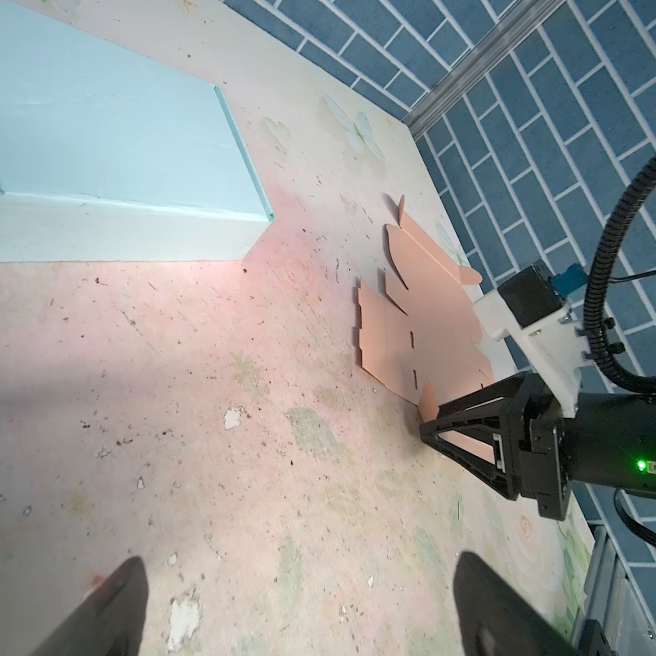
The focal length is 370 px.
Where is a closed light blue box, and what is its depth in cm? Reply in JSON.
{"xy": [105, 124], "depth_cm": 18.5}
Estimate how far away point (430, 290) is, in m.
0.477
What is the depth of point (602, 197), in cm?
55.1
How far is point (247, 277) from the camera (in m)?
0.270
